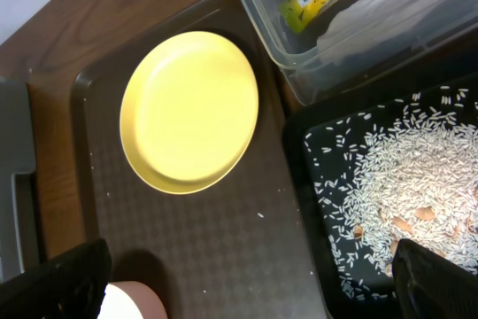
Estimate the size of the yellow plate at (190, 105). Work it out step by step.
Real size ≈ 18.7 cm
Opposite edges: (162, 191), (215, 33)
Size in the image = √((215 - 162)² + (191 - 33)²) = 167 px
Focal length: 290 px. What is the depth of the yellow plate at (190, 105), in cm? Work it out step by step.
Depth = focal length × real size / size in the image = 290 × 18.7 / 167 = 32.5 cm
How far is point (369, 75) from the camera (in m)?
0.26
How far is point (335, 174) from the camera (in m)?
0.27
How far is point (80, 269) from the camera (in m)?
0.08
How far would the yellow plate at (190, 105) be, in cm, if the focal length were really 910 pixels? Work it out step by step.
Depth = focal length × real size / size in the image = 910 × 18.7 / 167 = 101.9 cm
